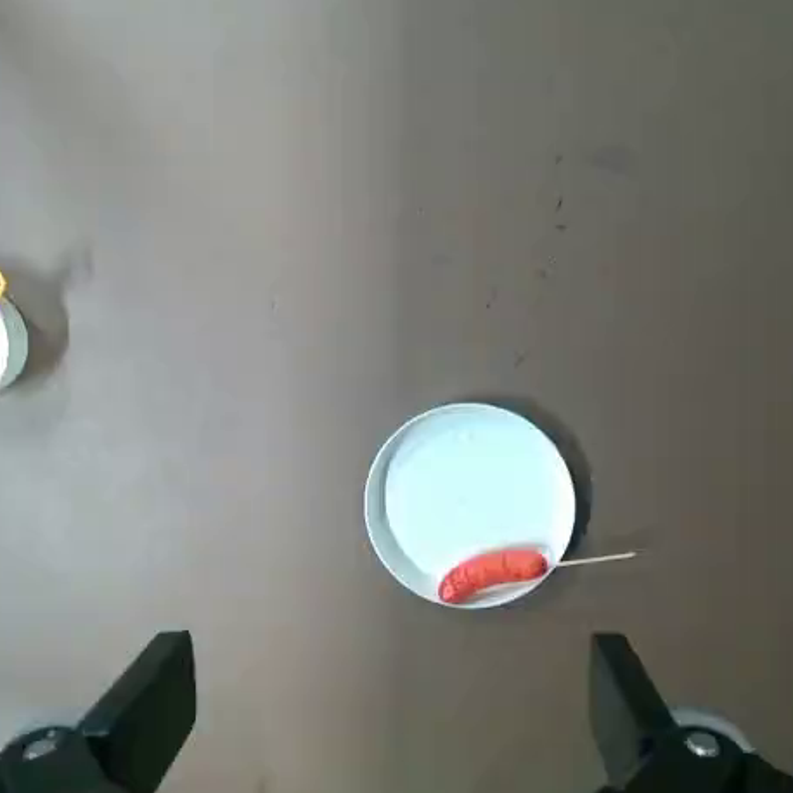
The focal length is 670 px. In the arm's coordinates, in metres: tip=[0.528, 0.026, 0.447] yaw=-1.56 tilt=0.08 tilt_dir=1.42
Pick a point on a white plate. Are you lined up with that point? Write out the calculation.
White plate: at (468, 480)
Where the gripper would land: (464, 415)
Gap right in the picture ~ 0.003 m
Gap up in the picture ~ -0.059 m
Picture right, in the arm's axes = (cos(yaw), sin(yaw)) = (cos(-1.56), sin(-1.56)) = (0.011, -1.000)
Picture up, in the arm's axes = (-sin(yaw), cos(yaw)) = (1.000, 0.011)
Move = gap right * picture right + gap up * picture up = 0.003 * (0.011, -1.000) + (-0.059) * (1.000, 0.011) = (-0.059, -0.004) m
New position = tip + move = (0.528, 0.026) + (-0.059, -0.004) = (0.469, 0.022) m
Length of the move = sqrt((-0.059)**2 + (-0.004)**2) = 0.059 m
Lined up (within 0.02 m)? 0.059 >= 0.02, so no
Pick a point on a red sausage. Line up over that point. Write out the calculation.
Red sausage: at (487, 570)
Where the gripper would land: (464, 415)
Gap right in the picture ~ 0.021 m
Gap up in the picture ~ -0.134 m
Picture right, in the arm's axes = (cos(yaw), sin(yaw)) = (cos(-1.56), sin(-1.56)) = (0.011, -1.000)
Picture up, in the arm's axes = (-sin(yaw), cos(yaw)) = (1.000, 0.011)
Move = gap right * picture right + gap up * picture up = 0.021 * (0.011, -1.000) + (-0.134) * (1.000, 0.011) = (-0.134, -0.022) m
New position = tip + move = (0.528, 0.026) + (-0.134, -0.022) = (0.394, 0.004) m
Length of the move = sqrt((-0.134)**2 + (-0.022)**2) = 0.136 m
Lined up to begin with (within 0.02 m)? 0.136 >= 0.02, so no
